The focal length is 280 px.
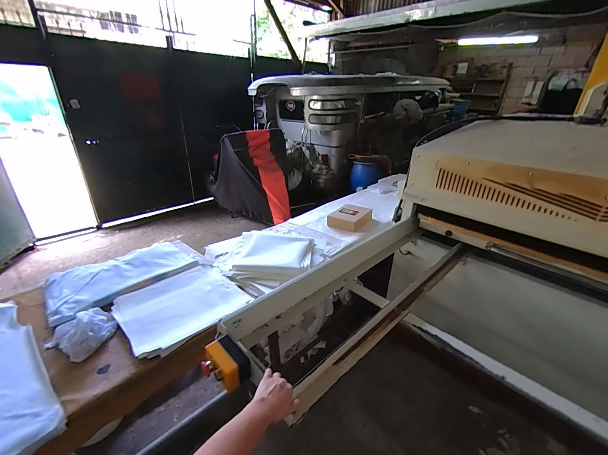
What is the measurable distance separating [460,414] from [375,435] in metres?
0.500

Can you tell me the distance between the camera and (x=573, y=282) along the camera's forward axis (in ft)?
3.642

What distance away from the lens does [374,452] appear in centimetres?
120.8

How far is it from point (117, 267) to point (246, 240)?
1.952ft

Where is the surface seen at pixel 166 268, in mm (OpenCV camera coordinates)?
(-635, 189, 1282)

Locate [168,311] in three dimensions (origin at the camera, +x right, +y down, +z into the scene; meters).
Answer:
(-0.495, 0.305, 1.009)

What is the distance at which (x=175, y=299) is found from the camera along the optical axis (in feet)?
3.521

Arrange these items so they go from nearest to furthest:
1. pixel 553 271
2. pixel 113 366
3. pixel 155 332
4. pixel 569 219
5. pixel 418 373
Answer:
pixel 113 366 → pixel 155 332 → pixel 569 219 → pixel 553 271 → pixel 418 373

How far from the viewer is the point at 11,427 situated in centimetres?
68.2

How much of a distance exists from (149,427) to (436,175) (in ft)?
6.097

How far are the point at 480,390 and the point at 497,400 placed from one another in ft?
0.250

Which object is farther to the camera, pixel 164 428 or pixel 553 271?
pixel 164 428

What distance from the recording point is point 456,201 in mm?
1263

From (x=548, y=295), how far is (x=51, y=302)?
2014 millimetres

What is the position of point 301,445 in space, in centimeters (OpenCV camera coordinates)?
(-1.3, 98.4, 124.9)

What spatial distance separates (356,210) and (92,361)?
1.545m

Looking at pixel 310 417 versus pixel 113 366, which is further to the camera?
pixel 310 417

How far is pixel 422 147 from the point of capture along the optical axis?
131.3 centimetres

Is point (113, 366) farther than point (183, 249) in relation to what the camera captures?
No

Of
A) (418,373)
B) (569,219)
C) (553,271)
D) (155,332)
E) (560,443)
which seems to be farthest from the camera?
(418,373)

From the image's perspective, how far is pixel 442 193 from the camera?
4.253 feet

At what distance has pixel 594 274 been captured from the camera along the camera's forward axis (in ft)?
3.352

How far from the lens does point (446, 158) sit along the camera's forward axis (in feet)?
4.085
